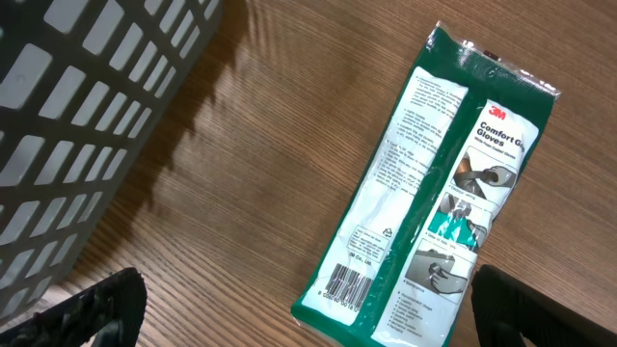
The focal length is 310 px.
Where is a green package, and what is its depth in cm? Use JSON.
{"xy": [380, 299], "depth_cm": 27.0}
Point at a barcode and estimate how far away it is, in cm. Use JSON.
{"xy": [348, 285], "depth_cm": 26.8}
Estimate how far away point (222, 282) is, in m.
0.280
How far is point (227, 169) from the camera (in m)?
0.286
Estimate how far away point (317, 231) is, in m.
0.286
